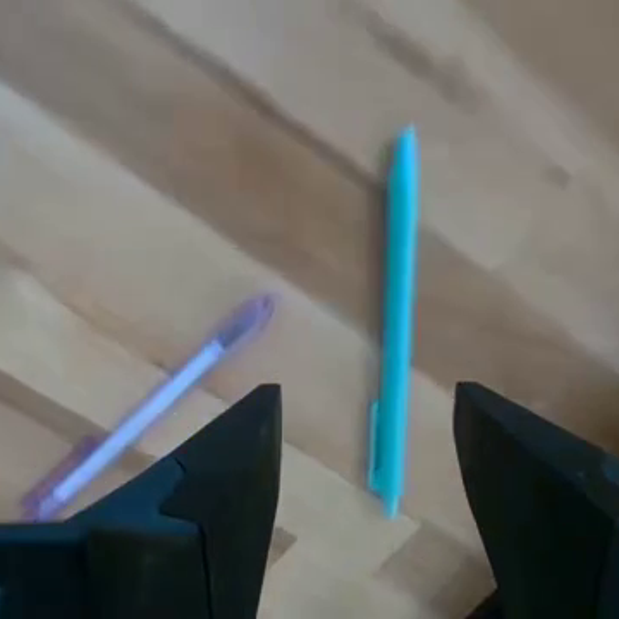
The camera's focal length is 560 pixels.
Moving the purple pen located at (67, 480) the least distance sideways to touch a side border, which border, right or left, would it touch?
left
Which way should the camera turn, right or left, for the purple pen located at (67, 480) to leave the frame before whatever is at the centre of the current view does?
right
